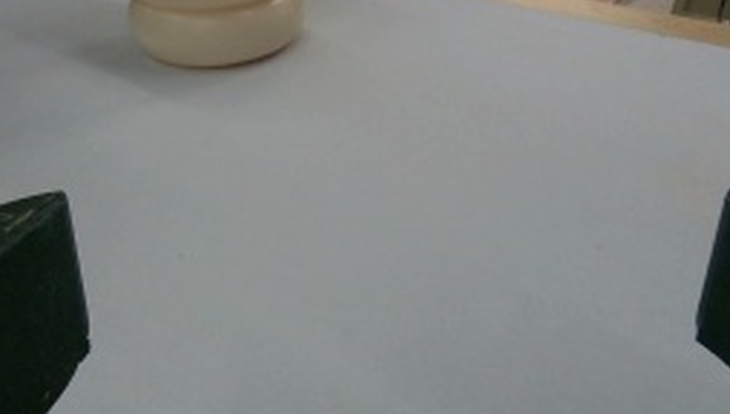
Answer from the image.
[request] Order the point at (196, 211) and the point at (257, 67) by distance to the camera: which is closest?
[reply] The point at (196, 211) is the nearer one.
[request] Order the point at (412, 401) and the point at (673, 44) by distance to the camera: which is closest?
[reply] The point at (412, 401) is the nearer one.
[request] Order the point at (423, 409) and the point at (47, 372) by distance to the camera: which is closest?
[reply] The point at (47, 372) is the nearer one.
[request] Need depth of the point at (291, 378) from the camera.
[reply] I'd say 0.175 m.
